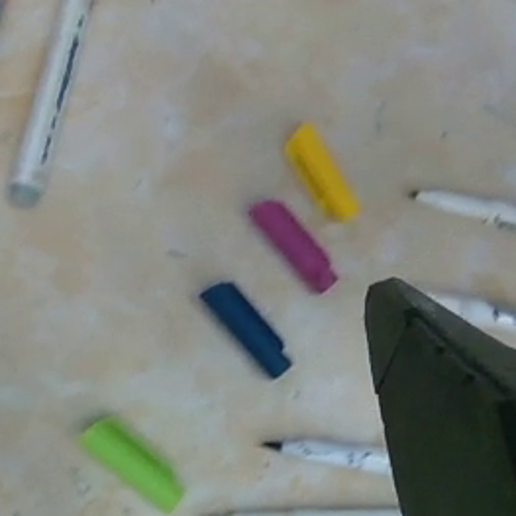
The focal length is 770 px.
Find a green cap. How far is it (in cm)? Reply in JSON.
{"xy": [132, 462], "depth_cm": 27.1}
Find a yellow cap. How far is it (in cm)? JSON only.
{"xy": [318, 171], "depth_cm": 30.2}
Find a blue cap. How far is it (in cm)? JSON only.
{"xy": [248, 328], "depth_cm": 28.5}
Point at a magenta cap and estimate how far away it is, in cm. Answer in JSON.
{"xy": [291, 244], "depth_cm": 29.5}
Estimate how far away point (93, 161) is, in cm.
30.7
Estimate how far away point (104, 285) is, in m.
0.29
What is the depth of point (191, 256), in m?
0.30
